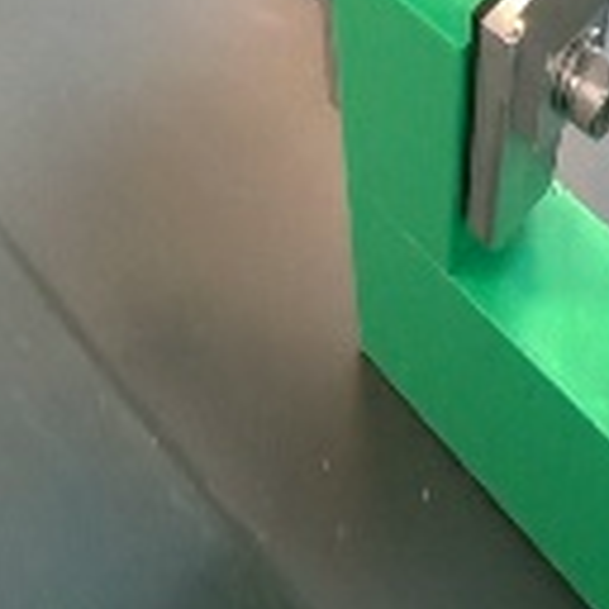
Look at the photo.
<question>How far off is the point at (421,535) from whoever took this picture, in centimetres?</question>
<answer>18.5 cm</answer>
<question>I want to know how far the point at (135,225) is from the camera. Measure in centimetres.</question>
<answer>22.9 cm</answer>
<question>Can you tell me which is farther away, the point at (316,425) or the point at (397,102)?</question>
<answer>the point at (316,425)</answer>
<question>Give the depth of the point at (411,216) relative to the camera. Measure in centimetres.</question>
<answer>14.8 cm</answer>
